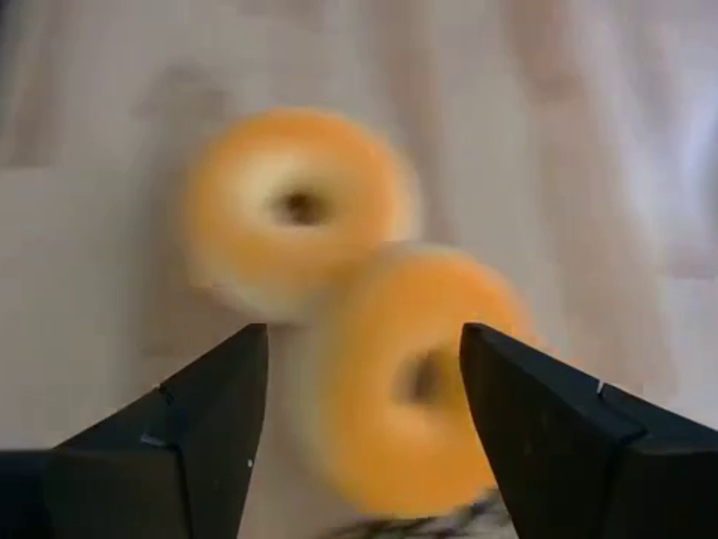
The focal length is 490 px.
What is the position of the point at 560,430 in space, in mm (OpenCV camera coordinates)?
(29, 24, 73)

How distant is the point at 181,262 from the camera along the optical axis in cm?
17.8

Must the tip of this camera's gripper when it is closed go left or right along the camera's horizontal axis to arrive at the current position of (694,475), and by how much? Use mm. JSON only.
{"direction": "right", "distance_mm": 30}

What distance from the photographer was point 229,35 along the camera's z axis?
217 millimetres

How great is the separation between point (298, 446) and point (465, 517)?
6.0 centimetres

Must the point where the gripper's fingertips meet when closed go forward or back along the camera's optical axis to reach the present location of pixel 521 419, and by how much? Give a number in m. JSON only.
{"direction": "back", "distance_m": 0.026}

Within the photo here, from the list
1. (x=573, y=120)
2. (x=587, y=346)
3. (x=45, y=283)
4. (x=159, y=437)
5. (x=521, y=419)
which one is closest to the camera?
(x=159, y=437)

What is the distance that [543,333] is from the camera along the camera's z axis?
0.197 m

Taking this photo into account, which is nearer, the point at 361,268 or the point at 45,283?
the point at 361,268

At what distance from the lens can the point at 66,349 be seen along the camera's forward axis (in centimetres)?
16.1

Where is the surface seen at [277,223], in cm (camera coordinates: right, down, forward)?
(-2.8, -1.5, 16.2)

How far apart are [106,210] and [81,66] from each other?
0.069 metres

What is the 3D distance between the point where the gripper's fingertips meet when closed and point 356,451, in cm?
4.1

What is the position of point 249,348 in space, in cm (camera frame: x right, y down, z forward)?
(-2.0, 1.4, 8.8)

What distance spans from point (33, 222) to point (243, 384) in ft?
0.472

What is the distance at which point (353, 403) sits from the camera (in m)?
0.134

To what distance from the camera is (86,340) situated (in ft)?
0.535

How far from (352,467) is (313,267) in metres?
0.061

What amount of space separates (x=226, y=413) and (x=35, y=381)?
0.407 feet

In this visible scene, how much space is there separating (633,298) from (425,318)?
118 millimetres

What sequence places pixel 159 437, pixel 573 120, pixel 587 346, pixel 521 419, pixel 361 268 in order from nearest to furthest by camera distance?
pixel 159 437 → pixel 521 419 → pixel 361 268 → pixel 587 346 → pixel 573 120

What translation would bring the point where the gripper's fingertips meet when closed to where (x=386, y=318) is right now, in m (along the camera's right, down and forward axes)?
(0.004, -0.004, 0.028)

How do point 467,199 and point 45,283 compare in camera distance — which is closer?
point 45,283

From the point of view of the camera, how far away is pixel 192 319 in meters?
0.172

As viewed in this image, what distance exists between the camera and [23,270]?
0.166 meters

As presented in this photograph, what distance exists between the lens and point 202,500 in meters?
0.062

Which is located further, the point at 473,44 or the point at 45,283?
the point at 473,44
